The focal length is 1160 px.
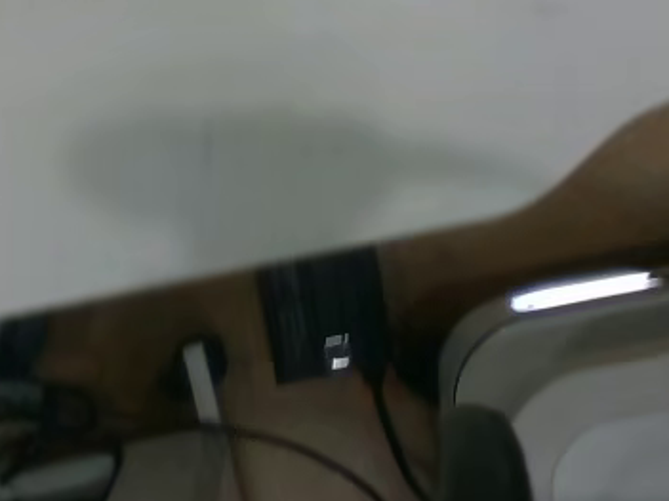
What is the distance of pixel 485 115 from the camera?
357 millimetres

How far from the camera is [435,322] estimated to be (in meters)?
0.906

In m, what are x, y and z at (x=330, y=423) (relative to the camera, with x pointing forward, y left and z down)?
(0.938, 0.003, 0.139)

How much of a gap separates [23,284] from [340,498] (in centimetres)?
62.9

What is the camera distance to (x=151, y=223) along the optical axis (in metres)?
0.355

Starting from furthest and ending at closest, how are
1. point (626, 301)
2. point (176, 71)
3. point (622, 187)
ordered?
point (622, 187)
point (626, 301)
point (176, 71)

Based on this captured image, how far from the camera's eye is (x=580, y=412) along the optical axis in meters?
0.654

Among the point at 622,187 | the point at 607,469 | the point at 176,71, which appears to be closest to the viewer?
the point at 176,71

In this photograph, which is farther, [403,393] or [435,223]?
[403,393]

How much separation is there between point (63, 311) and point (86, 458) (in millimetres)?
118

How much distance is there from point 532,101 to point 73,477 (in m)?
0.665

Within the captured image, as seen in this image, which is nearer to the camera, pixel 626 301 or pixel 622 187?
pixel 626 301

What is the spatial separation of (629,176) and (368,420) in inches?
10.98

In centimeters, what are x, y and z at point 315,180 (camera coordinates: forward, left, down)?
(35.6, 0.6, -2.2)

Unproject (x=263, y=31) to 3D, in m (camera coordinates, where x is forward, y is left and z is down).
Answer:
(0.350, 0.021, -0.066)

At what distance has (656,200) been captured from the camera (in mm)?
901

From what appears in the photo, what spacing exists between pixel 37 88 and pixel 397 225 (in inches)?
4.59

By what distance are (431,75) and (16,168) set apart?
0.424ft

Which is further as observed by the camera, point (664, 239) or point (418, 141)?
point (664, 239)

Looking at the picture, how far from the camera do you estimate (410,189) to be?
1.176 feet

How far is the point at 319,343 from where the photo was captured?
0.877 metres

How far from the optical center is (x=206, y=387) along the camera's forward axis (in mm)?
919

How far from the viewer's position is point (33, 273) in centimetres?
35.5
